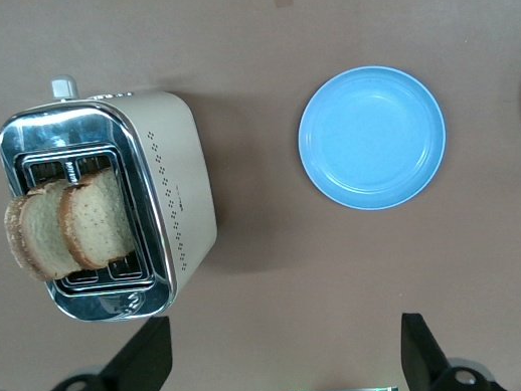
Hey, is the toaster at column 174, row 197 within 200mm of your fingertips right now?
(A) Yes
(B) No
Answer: (B)
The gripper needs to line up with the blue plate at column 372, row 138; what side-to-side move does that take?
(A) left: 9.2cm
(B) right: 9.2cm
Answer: (B)
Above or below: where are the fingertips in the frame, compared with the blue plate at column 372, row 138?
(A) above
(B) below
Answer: (B)
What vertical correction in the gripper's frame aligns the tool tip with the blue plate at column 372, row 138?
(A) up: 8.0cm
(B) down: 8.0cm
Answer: (A)
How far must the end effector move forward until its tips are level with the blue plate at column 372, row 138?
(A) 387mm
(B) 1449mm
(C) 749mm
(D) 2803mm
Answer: (A)
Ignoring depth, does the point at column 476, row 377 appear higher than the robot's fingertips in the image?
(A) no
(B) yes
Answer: (A)
